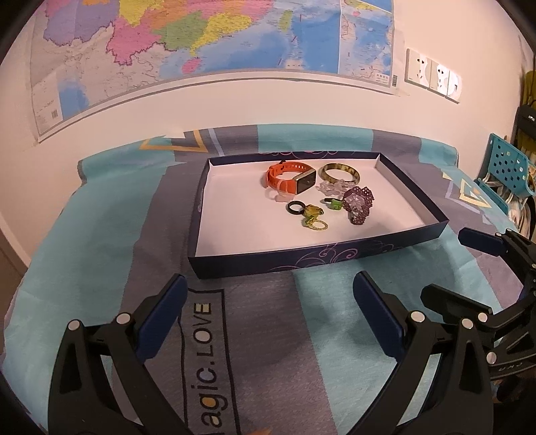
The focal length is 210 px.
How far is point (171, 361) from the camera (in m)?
0.114
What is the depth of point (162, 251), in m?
0.196
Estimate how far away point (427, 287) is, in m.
0.097
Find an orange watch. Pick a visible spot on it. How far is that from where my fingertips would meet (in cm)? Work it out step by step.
Where the fingertips would meet: pixel (269, 269), depth ~ 13.1 cm
Orange watch: pixel (306, 180), depth ~ 26.6 cm
Forward = object depth - fingertip depth = 26.6 - 13.1 = 13.5 cm
Right of the fingertips ~ 4.8 cm
Down from the fingertips ~ -8.2 cm
Straight-line distance = sqrt(forward**2 + right**2 + down**2) = sqrt(13.5**2 + 4.8**2 + (-8.2)**2) = 16.5 cm
